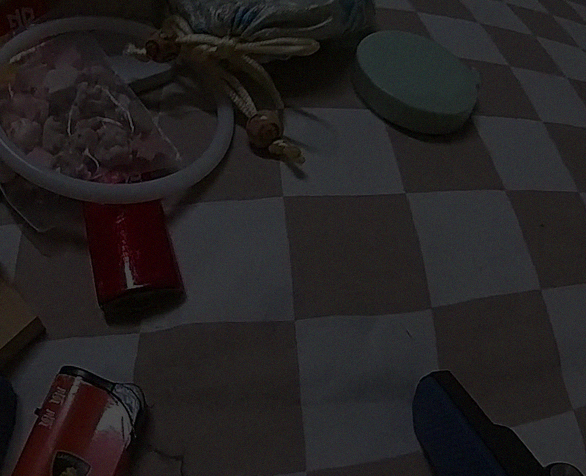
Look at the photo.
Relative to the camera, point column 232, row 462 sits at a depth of 3.7 inches.
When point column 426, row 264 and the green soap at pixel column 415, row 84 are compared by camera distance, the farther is the green soap at pixel column 415, row 84.
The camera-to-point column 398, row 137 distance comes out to 6.3 inches.
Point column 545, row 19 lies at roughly 9.9 inches from the camera.
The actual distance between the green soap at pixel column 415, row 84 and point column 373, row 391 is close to 4.3 inches.
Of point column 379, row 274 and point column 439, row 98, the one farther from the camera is point column 439, row 98.
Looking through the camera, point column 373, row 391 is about 4.3 inches away.
